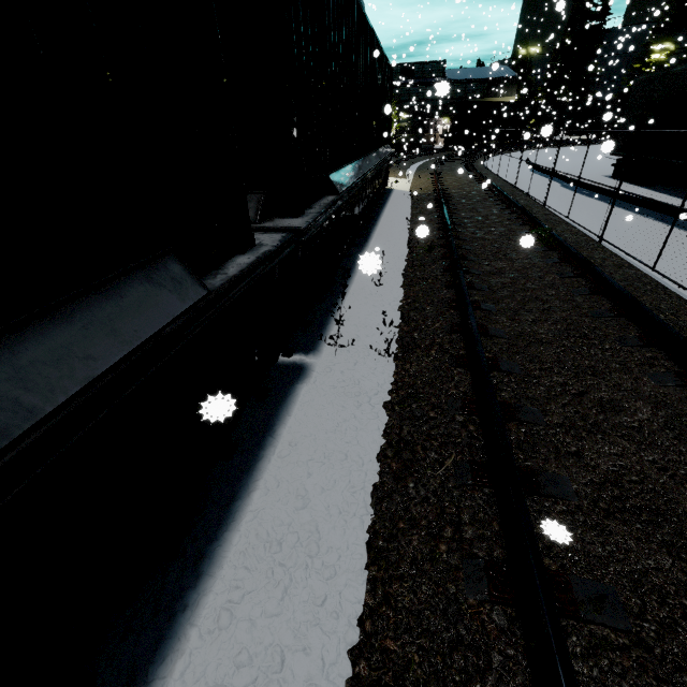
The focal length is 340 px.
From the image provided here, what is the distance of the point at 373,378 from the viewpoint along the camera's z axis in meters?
3.60

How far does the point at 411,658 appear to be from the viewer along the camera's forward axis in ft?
5.57

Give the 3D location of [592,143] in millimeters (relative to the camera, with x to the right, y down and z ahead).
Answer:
(28711, -23130, 39688)

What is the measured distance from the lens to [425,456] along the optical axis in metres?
2.72

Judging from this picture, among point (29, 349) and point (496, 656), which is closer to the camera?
point (29, 349)

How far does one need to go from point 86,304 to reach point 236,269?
1.00 m

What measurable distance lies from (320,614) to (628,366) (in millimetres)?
3760

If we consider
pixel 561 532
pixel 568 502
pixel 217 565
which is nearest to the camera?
pixel 561 532

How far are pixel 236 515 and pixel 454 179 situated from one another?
18.0 meters

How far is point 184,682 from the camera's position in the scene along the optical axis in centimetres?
160

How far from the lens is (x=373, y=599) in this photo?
6.38 feet

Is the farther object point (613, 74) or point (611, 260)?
point (613, 74)

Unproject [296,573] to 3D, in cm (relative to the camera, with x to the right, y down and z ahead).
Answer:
(-27, 135, 202)

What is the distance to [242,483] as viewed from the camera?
2.47 meters

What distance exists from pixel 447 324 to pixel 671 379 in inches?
87.7

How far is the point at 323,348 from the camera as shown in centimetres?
398

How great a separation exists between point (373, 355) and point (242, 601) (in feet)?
8.56

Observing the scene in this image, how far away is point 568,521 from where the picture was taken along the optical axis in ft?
7.27

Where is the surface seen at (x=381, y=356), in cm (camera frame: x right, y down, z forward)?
(44, 16, 398)

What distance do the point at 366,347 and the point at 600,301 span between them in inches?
140

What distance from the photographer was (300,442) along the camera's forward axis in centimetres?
281

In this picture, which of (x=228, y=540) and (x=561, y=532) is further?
(x=228, y=540)

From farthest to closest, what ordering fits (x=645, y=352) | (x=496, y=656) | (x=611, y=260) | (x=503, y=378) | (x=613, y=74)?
(x=613, y=74) > (x=611, y=260) > (x=645, y=352) > (x=503, y=378) > (x=496, y=656)
